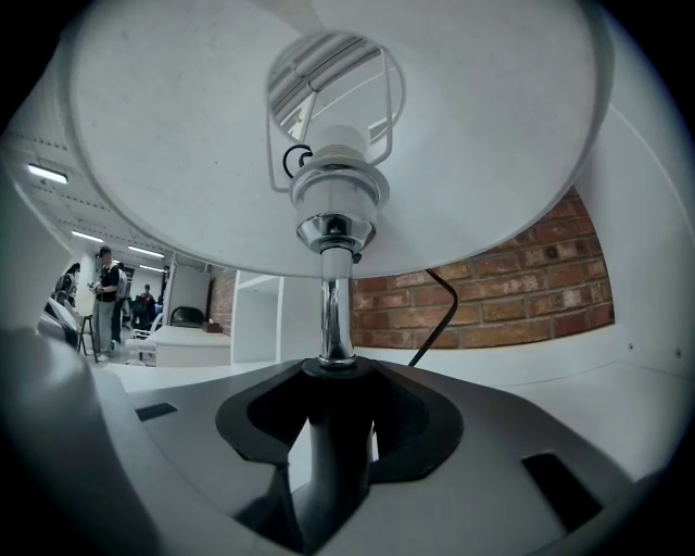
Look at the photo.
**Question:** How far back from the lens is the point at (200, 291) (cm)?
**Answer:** Depth: 180 cm.

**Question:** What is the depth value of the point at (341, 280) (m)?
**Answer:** 0.09 m from the camera.

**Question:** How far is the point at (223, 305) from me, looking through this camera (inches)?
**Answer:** Maybe 58 in.

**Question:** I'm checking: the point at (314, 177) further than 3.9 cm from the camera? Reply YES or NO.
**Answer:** YES.

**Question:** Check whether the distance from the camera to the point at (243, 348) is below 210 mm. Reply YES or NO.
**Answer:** NO.

